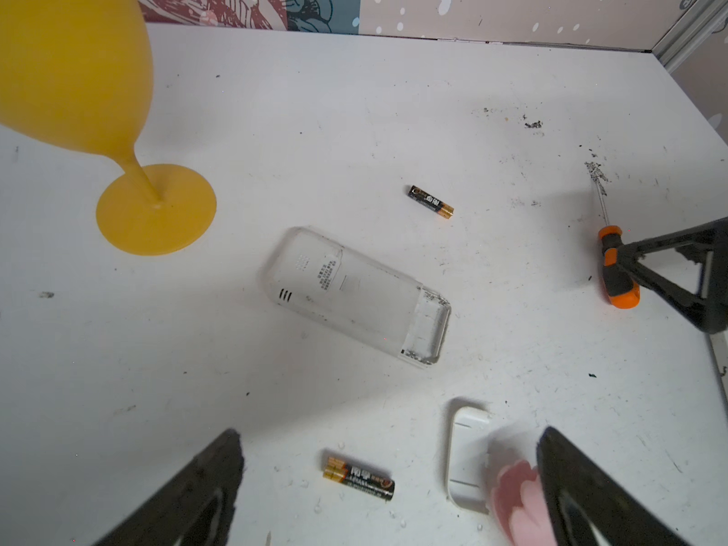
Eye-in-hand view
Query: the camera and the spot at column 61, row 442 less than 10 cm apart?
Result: no
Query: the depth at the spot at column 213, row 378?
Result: 20.1 cm
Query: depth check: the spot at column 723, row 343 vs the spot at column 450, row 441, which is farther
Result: the spot at column 723, row 343
